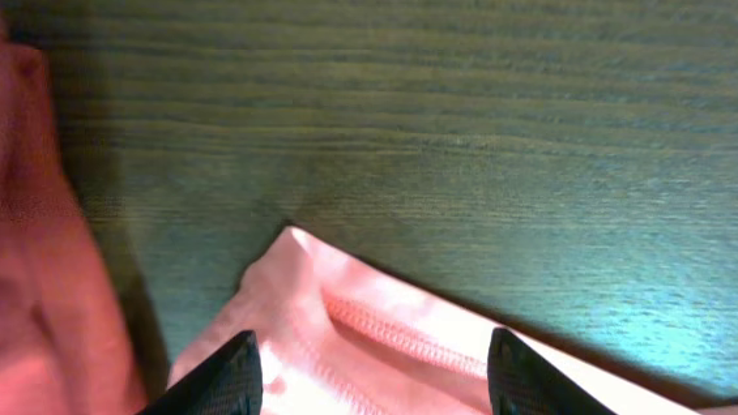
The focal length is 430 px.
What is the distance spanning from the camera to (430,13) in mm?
127

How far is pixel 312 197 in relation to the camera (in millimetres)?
137

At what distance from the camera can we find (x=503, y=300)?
144mm

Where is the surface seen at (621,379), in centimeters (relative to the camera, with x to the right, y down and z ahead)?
(8.9, 6.0, 14.7)

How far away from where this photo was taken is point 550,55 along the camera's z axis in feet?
0.42

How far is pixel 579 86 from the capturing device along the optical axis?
0.429 feet

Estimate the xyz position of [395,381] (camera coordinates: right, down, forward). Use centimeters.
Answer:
(0.9, 5.7, 13.8)

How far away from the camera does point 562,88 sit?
0.13 metres

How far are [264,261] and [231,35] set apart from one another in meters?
0.07

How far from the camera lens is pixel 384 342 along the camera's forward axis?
0.14 m

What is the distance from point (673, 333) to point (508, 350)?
0.10 m

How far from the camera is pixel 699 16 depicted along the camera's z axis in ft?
0.42

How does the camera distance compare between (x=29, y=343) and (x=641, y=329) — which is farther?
(x=641, y=329)

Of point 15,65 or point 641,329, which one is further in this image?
point 641,329

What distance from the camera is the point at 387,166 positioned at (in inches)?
5.33

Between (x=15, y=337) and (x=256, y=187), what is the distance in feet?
0.26

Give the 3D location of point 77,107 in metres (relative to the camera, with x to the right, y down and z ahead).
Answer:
(-0.090, -0.031, 0.132)

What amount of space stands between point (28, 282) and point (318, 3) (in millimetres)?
117

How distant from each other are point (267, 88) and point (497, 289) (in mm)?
100

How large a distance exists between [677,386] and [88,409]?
0.652 feet
